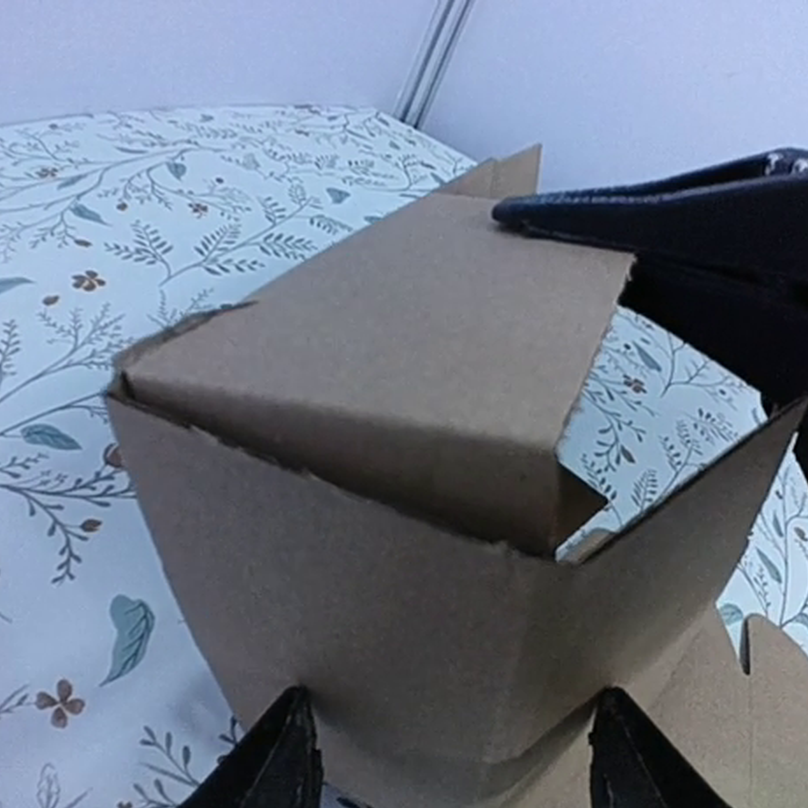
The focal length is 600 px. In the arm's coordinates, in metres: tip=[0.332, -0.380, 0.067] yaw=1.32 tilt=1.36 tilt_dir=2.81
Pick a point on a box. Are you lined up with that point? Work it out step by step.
Box: at (339, 438)
Spot straight below the gripper: (356, 805)
Gap right in the picture ≈ -0.034 m
Gap up in the picture ≈ 0.006 m
Picture right, in the arm's axes = (cos(yaw), sin(yaw)) = (cos(1.32), sin(1.32)) = (0.248, 0.969)
Picture up, in the arm's axes = (-sin(yaw), cos(yaw)) = (-0.969, 0.248)
Move = gap right * picture right + gap up * picture up = -0.034 * (0.248, 0.969) + 0.006 * (-0.969, 0.248) = (-0.014, -0.031) m
Target = tip + move = (0.332, -0.380) + (-0.014, -0.031) = (0.318, -0.411) m
Distance to move = sqrt((-0.014)^2 + (-0.031)^2) = 0.034 m
Lined up (within 0.02 m)? 0.034 >= 0.02, so no
